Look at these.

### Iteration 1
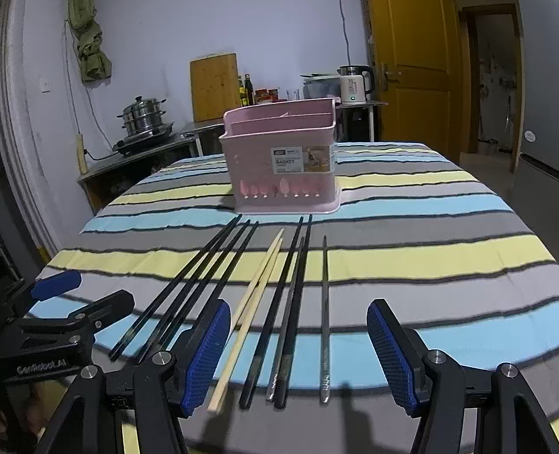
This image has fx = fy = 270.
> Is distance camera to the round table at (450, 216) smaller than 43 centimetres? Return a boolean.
True
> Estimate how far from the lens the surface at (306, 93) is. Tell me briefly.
Estimated at 165.8 centimetres.

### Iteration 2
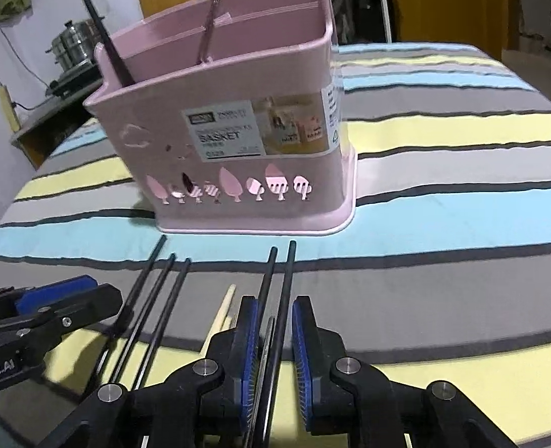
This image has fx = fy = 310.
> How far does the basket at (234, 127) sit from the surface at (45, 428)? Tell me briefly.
About 21.8 centimetres, straight-line.
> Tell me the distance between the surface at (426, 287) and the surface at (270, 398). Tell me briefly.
Straight line: 9.2 centimetres.

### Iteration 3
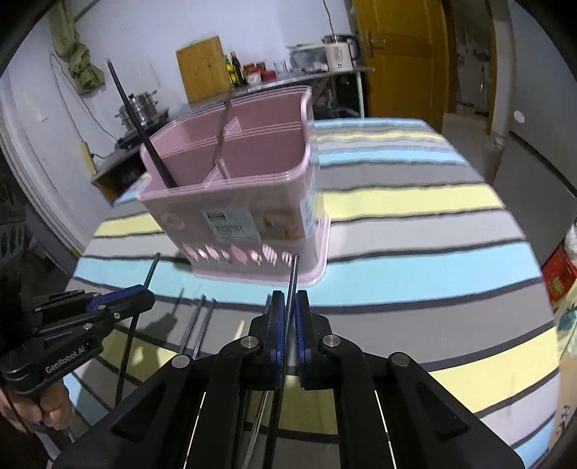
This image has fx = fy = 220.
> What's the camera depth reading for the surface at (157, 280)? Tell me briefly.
It's roughly 23.2 centimetres from the lens.

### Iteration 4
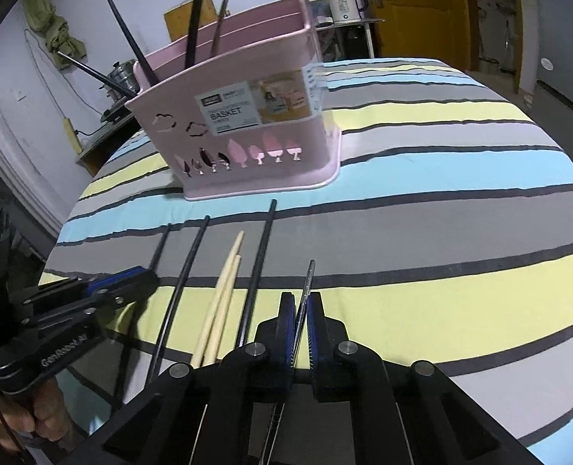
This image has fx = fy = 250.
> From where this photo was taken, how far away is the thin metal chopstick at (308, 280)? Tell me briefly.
It's about 13.2 centimetres away.
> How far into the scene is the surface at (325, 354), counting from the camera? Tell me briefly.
7.5 centimetres from the camera.
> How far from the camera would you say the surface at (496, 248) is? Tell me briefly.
Somewhere near 10.3 centimetres.
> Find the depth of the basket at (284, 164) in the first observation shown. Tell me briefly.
31.7 centimetres from the camera.
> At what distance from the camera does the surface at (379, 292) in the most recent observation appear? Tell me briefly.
Somewhere near 11.6 centimetres.
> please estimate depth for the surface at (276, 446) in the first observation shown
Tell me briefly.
Maybe 11.3 centimetres.
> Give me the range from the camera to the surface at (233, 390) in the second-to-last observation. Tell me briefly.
The surface at (233, 390) in the second-to-last observation sits about 5.3 centimetres away.
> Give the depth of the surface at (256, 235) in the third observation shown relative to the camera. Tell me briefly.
Somewhere near 15.6 centimetres.
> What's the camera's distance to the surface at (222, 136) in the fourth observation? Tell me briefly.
Roughly 15.8 centimetres.
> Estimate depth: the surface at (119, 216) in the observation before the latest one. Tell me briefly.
Roughly 36.9 centimetres.
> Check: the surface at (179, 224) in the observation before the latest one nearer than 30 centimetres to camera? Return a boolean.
True
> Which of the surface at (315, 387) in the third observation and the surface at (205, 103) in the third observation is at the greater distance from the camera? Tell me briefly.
The surface at (205, 103) in the third observation is the farther one.
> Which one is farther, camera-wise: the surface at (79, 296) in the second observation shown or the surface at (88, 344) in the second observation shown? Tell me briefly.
The surface at (88, 344) in the second observation shown, by depth.
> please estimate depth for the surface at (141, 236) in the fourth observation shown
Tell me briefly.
That's 20.5 centimetres.
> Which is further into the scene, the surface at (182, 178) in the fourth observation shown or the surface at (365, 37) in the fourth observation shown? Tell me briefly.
The farther one is the surface at (365, 37) in the fourth observation shown.
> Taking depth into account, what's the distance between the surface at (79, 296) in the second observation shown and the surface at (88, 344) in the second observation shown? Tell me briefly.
It's about 5.2 centimetres.
